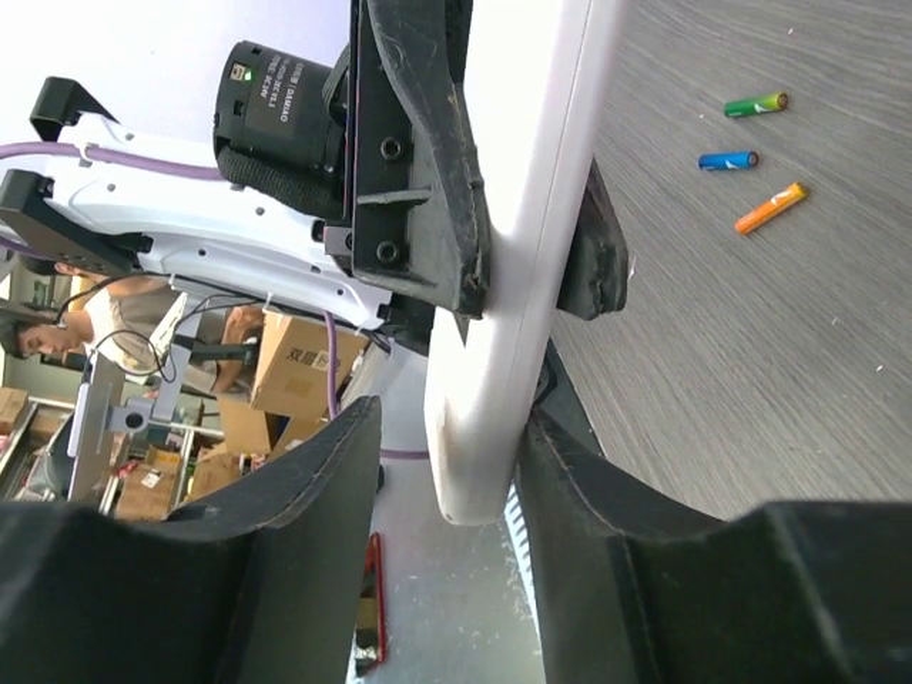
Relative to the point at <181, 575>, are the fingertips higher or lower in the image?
Higher.
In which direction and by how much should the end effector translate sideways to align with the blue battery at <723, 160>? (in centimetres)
Right by 18.0 cm.
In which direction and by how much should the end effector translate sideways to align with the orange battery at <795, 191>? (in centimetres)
Right by 19.8 cm.
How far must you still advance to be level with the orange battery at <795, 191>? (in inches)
7.5 in.
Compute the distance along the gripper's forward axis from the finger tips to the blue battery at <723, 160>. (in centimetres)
25.1 cm.
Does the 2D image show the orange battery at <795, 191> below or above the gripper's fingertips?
Above.
